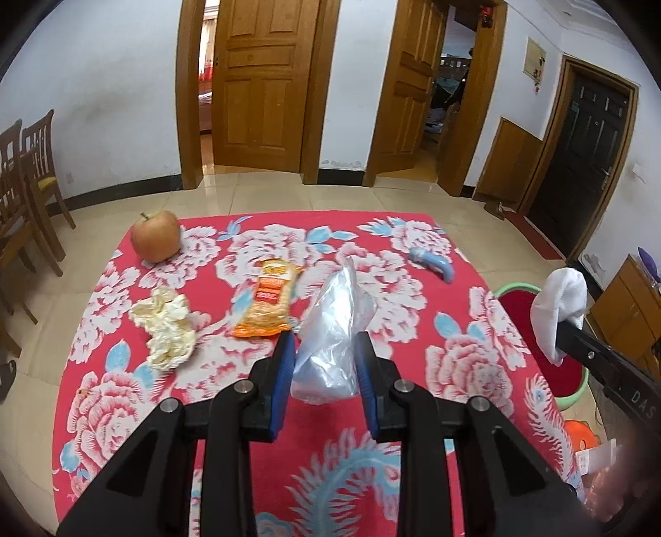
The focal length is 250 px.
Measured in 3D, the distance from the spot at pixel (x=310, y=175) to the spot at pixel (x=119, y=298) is 1.7 metres.
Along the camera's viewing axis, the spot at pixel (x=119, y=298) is 0.2 metres out.
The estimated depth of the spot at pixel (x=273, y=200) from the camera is 1.5 metres.
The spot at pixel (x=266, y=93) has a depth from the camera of 1.5 metres.
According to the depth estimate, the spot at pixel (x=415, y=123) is 2.0 metres from the camera.
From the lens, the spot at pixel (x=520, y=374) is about 0.2 metres away.
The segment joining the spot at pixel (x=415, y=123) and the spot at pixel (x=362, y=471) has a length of 2.6 metres.
